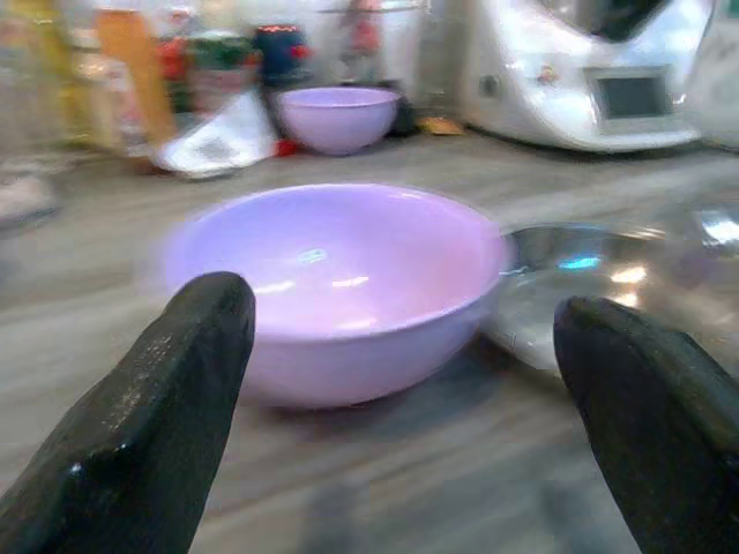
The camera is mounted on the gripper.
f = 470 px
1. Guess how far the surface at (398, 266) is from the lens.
24.8 cm
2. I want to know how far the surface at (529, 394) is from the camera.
20.8 cm
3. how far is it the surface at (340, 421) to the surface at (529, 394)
8.5 cm
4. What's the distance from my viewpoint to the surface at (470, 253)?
22.1 cm
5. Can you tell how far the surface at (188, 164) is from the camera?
48.0 cm
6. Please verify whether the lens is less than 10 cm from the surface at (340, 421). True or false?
false
